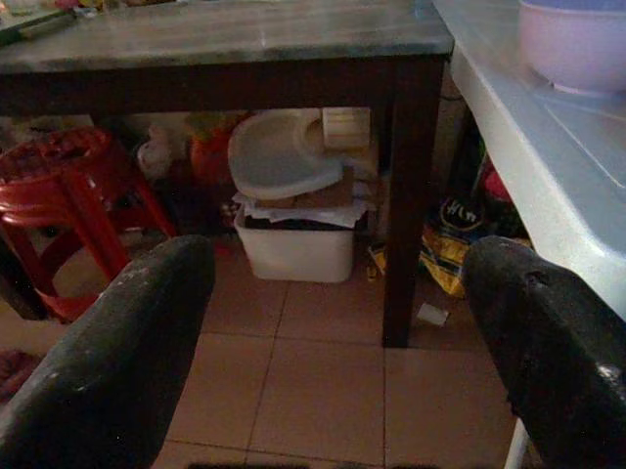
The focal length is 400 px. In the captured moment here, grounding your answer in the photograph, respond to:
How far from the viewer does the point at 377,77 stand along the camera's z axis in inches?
20.87

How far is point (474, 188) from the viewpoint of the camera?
3.292 feet

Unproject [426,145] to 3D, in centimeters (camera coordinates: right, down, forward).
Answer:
(15.9, -12.9, 58.9)

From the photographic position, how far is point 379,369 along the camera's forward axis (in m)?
0.906

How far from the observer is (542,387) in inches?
2.78

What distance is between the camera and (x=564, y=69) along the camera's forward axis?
0.298 m

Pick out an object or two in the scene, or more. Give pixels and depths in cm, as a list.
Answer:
- white storage bin (298,244): 101.6 cm

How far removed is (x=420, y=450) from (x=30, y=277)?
97.5 cm

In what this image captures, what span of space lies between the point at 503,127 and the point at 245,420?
2.559 feet

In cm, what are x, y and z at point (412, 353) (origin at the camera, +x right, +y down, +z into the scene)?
(21.8, 27.9, 93.1)

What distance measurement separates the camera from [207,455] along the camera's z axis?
80.3 centimetres

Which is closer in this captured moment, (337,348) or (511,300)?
(511,300)

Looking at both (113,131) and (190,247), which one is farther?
(113,131)

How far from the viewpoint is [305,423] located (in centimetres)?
83.4

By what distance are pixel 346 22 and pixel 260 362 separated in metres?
0.731

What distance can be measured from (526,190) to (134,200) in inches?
43.02

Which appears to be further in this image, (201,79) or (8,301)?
(8,301)

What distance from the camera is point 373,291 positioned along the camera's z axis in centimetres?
107.3
